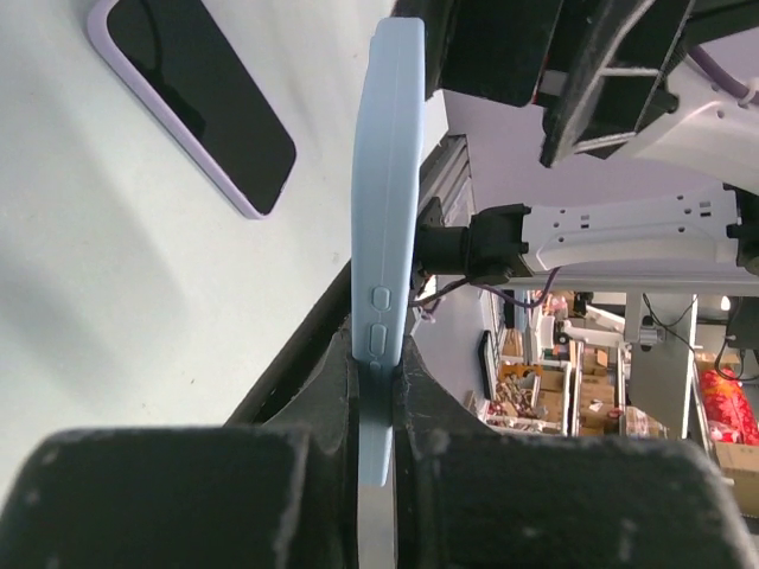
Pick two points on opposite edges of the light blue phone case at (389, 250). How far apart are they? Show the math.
Physical span ≈ 1.2 cm
Edges: (352, 248), (411, 252)
Span in pixels = √((411 − 352)² + (252 − 248)²) = 59 px
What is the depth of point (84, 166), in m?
0.218
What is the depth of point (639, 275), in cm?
86.9
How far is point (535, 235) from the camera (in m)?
0.509
